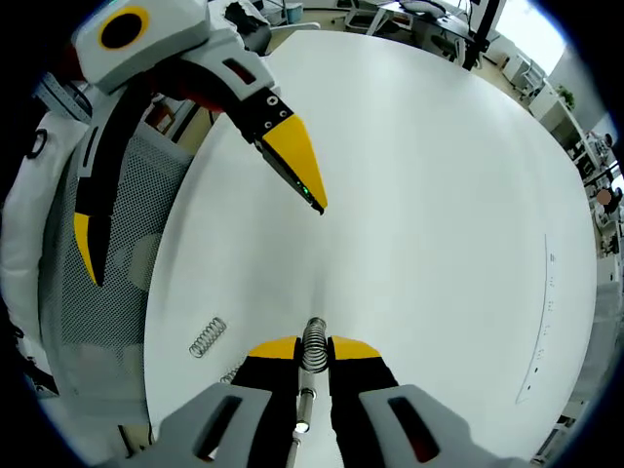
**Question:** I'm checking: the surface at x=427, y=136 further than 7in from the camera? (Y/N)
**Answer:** Y

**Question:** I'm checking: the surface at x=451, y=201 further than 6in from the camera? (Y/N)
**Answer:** Y

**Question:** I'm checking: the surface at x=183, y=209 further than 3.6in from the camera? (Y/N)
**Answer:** Y

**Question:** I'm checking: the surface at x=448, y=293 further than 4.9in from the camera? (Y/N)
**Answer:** Y

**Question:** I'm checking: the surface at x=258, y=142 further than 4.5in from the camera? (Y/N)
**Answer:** N

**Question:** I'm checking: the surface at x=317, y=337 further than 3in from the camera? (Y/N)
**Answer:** Y

